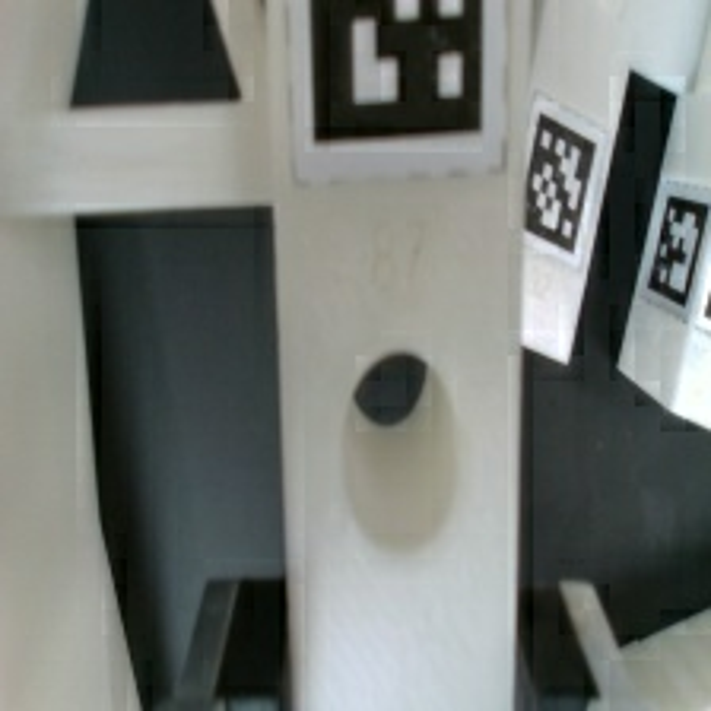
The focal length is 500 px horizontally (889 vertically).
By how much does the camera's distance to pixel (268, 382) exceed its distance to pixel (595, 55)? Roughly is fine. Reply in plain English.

By about 36 mm.

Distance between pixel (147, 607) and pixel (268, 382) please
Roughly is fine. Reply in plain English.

Roughly 69 mm in a straight line.

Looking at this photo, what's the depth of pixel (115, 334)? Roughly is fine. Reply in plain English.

Somewhere near 181 mm.

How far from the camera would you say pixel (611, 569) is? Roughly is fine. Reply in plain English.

Depth: 209 mm.

